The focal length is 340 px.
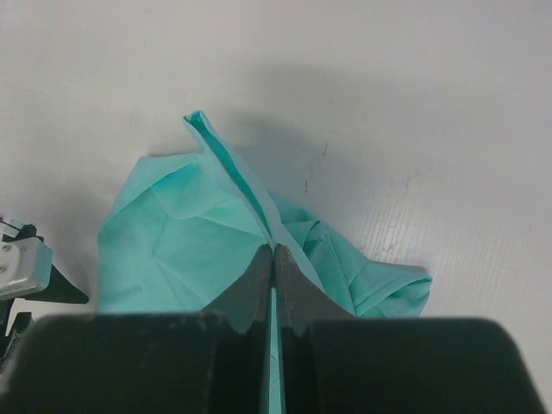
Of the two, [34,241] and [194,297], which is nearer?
[34,241]

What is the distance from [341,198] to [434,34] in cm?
18.6

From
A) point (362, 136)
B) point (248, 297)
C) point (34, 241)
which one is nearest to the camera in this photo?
point (248, 297)

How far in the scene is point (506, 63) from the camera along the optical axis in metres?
0.321

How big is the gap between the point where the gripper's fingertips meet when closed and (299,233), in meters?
0.196

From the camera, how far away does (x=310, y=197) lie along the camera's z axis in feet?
1.190

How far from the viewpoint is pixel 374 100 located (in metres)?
0.346

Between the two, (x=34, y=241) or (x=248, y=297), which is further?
(x=34, y=241)

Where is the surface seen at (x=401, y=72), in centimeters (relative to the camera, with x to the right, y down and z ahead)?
(12.5, -13.8, 34.0)

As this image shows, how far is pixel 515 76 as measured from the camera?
0.320 m

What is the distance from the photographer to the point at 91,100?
0.415 meters

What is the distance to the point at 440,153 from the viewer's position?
0.335 meters

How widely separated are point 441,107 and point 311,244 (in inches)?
7.43

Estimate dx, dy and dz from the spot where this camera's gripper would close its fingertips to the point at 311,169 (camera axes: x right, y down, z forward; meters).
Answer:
(0.037, -0.059, 0.213)

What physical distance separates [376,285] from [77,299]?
1.159ft

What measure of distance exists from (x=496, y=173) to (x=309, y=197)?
0.609 ft

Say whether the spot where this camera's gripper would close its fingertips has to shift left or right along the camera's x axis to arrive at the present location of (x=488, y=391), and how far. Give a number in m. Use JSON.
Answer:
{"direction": "right", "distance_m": 0.019}

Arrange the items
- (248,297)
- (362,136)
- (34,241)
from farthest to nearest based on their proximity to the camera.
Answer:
1. (362,136)
2. (34,241)
3. (248,297)

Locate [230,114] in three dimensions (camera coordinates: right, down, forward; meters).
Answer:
(-0.054, -0.106, 0.378)

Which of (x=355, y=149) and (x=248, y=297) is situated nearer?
(x=248, y=297)

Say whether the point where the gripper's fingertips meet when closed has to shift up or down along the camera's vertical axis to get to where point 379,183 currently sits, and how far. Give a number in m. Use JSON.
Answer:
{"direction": "up", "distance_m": 0.043}

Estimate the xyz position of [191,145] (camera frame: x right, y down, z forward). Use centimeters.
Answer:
(-10.2, -7.3, 38.9)

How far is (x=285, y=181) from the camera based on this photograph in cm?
36.9

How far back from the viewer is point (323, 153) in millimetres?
359

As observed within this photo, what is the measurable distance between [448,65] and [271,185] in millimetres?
215

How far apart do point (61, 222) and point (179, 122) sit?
0.694 feet

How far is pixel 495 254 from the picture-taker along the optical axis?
0.331 m
